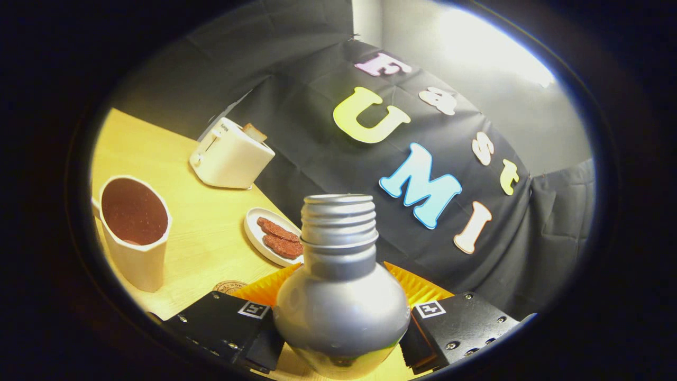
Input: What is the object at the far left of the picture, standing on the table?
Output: A white cup with dark brown contents
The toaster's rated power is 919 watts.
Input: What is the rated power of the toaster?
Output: 919 watts
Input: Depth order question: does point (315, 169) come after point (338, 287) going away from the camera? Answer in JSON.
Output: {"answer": true}
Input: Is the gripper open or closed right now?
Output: The gripper's jaws are apart, with a silver bottle-shaped object between them.
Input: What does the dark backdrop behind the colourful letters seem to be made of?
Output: Black cloth
